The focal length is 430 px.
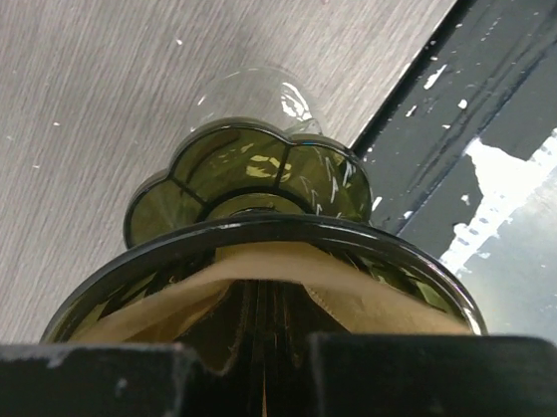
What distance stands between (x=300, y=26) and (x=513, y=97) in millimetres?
149

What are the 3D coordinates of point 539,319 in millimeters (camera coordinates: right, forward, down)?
(237, 387, 102)

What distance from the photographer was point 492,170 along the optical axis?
0.31 meters

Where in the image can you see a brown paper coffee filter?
(373, 306)

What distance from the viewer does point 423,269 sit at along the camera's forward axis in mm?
112

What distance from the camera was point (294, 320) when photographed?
88 mm

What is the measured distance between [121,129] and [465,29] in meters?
0.23

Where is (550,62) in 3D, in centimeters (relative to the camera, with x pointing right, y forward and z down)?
(17.5, 27.7, -9.4)

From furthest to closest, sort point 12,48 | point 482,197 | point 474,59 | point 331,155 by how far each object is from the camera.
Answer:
point 482,197
point 474,59
point 12,48
point 331,155

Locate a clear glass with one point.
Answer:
[253,86]

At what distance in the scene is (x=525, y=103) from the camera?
288 mm

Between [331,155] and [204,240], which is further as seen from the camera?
[331,155]

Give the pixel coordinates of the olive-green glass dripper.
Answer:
(104, 277)

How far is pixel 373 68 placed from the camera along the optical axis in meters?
0.27

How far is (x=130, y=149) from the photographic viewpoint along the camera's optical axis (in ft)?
0.93

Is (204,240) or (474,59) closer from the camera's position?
(204,240)

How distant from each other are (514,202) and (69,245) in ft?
1.10

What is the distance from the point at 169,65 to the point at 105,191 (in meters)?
0.10

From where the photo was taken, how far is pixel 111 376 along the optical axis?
31mm

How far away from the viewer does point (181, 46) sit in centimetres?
25.8
